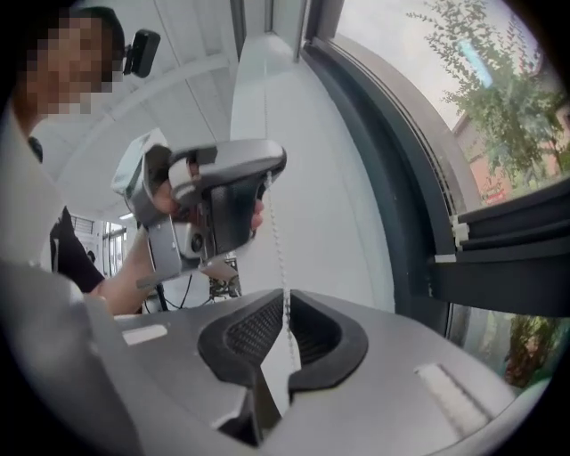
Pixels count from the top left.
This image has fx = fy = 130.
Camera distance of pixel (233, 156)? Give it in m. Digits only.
0.095
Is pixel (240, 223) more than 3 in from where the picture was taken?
Yes
